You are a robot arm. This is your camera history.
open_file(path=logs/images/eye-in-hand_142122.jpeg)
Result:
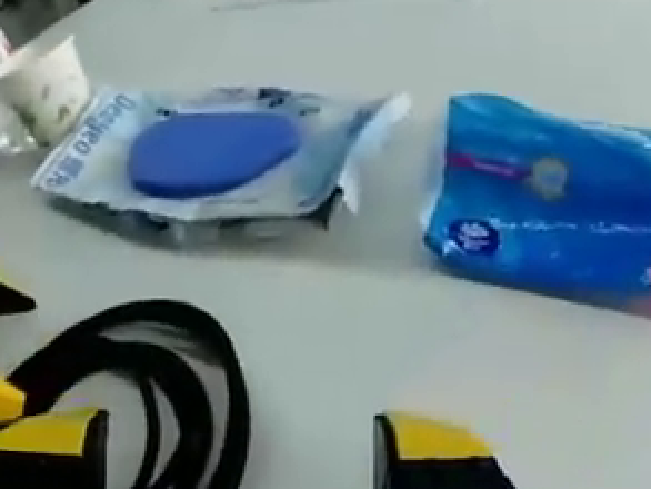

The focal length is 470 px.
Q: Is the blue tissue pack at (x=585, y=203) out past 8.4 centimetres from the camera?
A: Yes
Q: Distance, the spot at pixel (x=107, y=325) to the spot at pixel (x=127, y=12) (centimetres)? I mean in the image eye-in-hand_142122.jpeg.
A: It's about 60.0 centimetres.
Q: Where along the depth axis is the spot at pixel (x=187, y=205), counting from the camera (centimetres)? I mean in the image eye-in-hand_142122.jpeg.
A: It's roughly 21.8 centimetres from the lens.
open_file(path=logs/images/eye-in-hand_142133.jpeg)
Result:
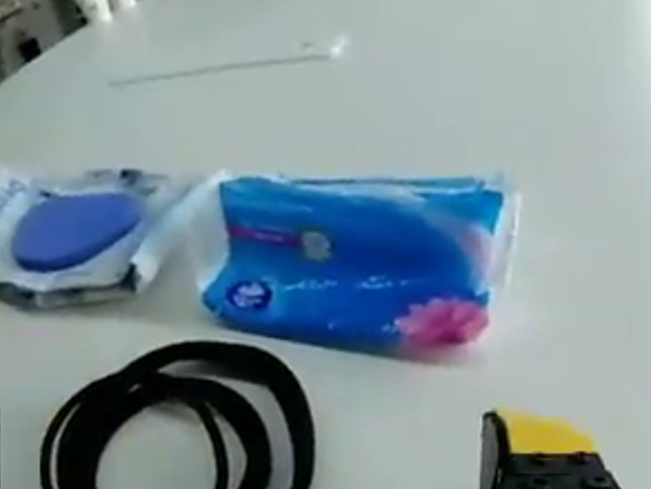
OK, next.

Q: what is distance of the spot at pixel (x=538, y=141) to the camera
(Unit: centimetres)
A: Somewhere near 27.7 centimetres.
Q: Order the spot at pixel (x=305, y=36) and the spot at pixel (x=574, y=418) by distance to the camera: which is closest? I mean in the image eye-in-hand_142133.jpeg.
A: The spot at pixel (x=574, y=418), by the look of it.
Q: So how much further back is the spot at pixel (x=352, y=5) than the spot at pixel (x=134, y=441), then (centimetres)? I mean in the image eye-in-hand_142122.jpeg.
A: I'd say 25.6 centimetres.
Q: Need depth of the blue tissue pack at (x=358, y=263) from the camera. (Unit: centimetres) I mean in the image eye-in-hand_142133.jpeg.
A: It's 21.4 centimetres away.
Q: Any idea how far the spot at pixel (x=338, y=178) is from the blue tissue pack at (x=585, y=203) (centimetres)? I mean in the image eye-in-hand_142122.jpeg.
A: It comes to 10.3 centimetres.
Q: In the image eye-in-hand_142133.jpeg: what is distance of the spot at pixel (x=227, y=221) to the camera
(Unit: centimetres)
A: Roughly 22.3 centimetres from the viewpoint.
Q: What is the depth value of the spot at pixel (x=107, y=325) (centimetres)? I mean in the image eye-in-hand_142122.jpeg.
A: I'd estimate 18.3 centimetres.
